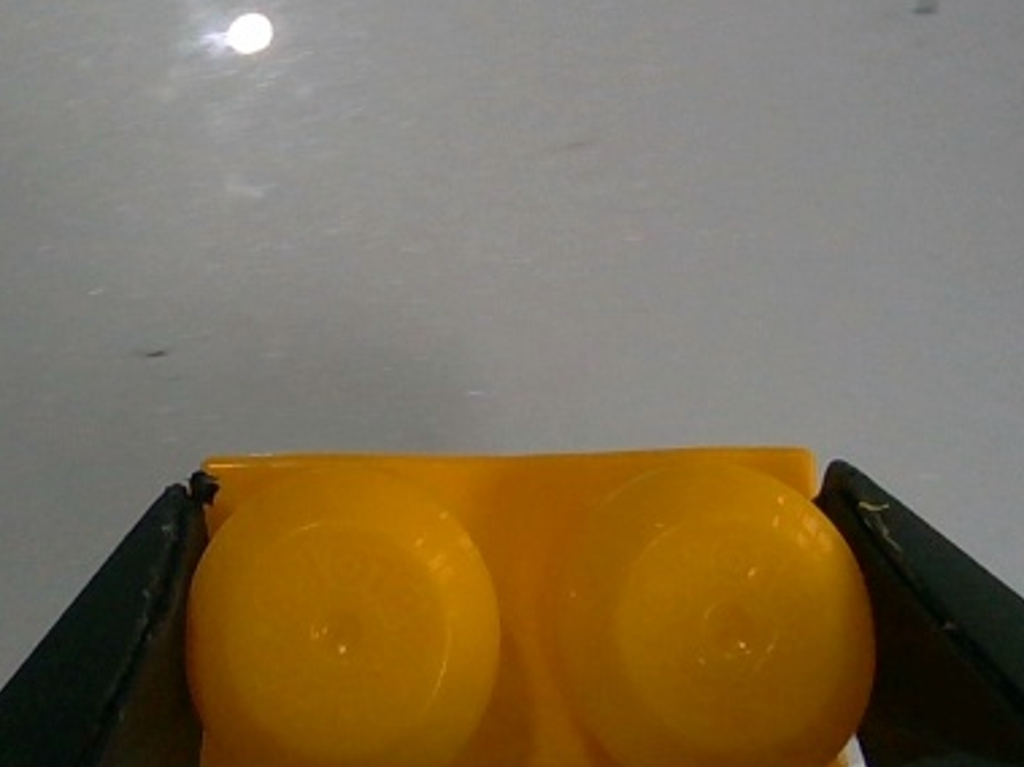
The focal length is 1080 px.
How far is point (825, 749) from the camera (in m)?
0.083
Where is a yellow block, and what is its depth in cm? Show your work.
Pixel: (644, 614)
Edge pixels: (190, 628), (868, 624)
Apparent size = sqrt((868 - 190)^2 + (628 - 624)^2) = 678 px
True size ≈ 5.4 cm
Depth = focal length * true size / apparent size = 1080 * 5.4 / 678 = 8.6 cm
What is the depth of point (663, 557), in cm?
8.7
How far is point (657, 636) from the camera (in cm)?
8.5
